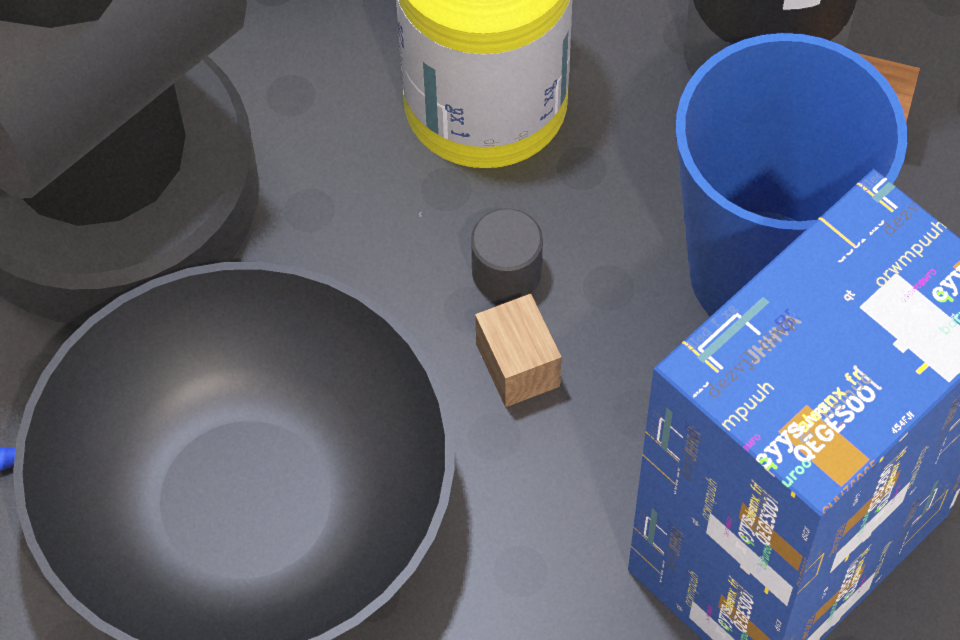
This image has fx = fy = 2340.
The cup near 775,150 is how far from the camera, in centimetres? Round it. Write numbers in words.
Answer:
Eighty-two centimetres.
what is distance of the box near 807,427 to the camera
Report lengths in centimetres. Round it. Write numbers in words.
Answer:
Sixty-four centimetres.
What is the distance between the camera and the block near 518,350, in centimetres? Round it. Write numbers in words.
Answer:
Eighty centimetres.
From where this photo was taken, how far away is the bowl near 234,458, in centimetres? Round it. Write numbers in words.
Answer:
Eighty centimetres.
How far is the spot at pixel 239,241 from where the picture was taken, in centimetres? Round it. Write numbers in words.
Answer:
Eighty-four centimetres.
